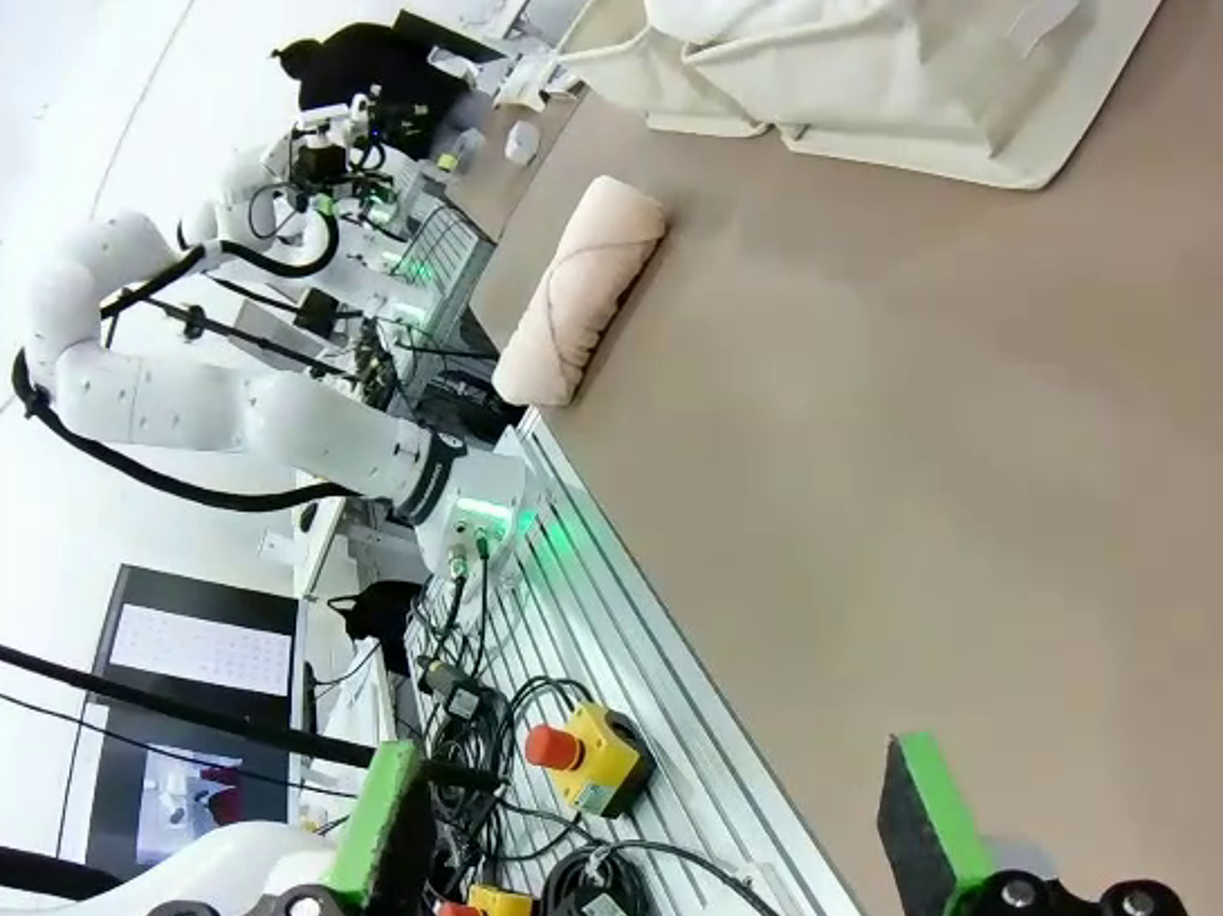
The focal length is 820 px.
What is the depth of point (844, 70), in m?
0.368
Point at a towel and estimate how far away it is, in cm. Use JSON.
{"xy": [615, 225], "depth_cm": 66.1}
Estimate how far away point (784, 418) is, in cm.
48.8
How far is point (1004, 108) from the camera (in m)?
0.349
